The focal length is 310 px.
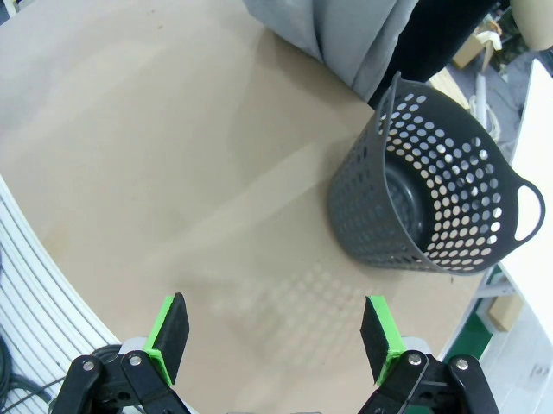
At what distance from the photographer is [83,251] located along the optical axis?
15.46 inches

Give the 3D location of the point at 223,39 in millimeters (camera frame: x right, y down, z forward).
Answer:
(-102, -339, 532)

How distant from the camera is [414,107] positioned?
0.38m

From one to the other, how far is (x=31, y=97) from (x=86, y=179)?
0.23 meters

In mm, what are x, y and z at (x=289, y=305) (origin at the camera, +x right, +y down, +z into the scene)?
(19, 135, 448)

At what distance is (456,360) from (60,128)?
0.57 metres

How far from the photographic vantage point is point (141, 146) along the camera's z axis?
0.45 metres

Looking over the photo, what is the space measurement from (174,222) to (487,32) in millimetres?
2862

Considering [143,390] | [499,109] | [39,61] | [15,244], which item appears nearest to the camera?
[143,390]

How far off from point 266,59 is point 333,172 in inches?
9.99

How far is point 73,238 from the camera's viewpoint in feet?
1.29

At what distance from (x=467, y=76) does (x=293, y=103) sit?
102.16 inches

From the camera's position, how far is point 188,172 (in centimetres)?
45.8

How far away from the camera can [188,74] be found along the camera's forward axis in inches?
19.58

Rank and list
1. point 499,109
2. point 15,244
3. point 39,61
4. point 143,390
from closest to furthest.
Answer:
point 143,390 < point 15,244 < point 39,61 < point 499,109

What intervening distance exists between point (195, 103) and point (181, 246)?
9.31 inches

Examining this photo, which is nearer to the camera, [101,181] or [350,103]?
[101,181]

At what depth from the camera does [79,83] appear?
0.45 meters

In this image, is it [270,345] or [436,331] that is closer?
[270,345]

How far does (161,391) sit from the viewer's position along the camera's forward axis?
7.4 cm

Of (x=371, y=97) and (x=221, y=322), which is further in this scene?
(x=371, y=97)

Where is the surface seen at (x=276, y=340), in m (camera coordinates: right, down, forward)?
(0.001, 0.184, 0.432)

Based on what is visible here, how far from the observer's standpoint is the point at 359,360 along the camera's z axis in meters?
0.45
